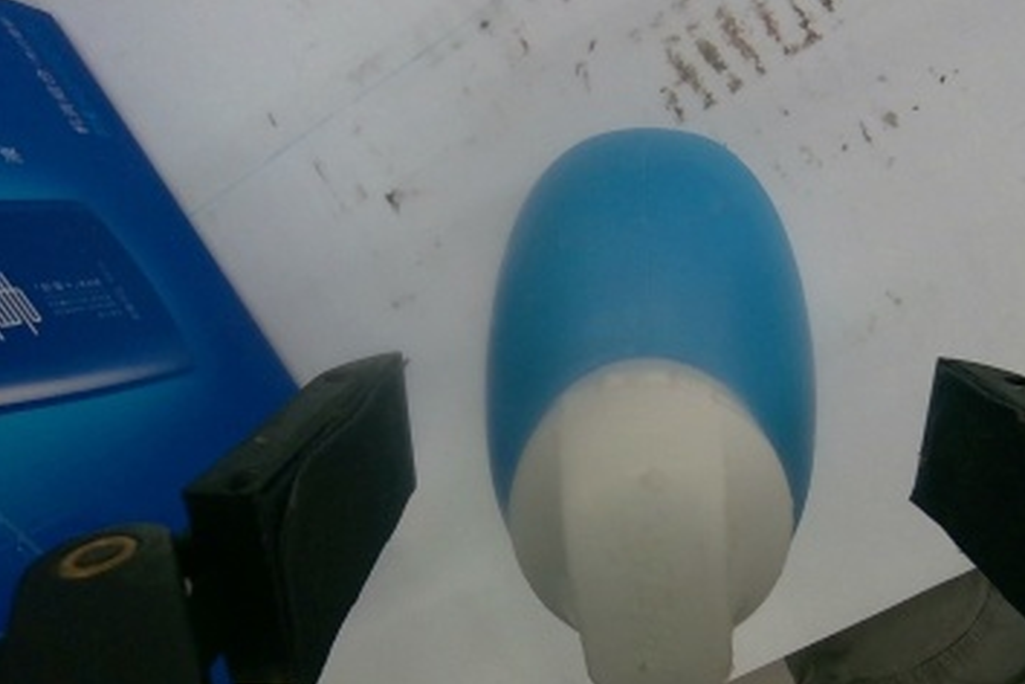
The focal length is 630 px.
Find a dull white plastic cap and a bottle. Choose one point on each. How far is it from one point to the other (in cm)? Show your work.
Dull white plastic cap: pixel (652, 523), depth ≈ 6.4 cm
Bottle: pixel (652, 352), depth ≈ 8.0 cm
Difference in the image plane ≈ 1.7 cm
Depth difference = 8.0 - 6.4 = 1.6 cm
Straight-line distance = √(difference in the image plane² + depth difference²) = √(1.7² + 1.6²) = 2.3 cm
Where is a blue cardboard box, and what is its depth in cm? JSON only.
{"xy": [137, 378], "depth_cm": 19.7}
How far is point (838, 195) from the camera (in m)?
0.243
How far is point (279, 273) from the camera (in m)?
0.263
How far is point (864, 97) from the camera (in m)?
0.236
